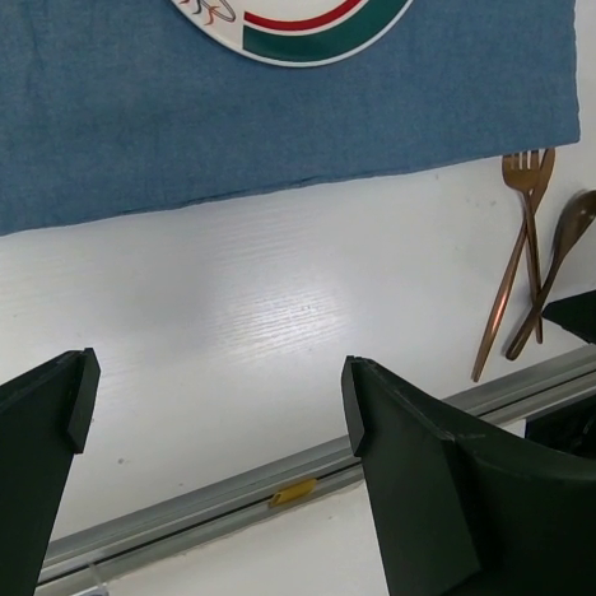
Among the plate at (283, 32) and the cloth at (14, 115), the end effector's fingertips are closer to the cloth.
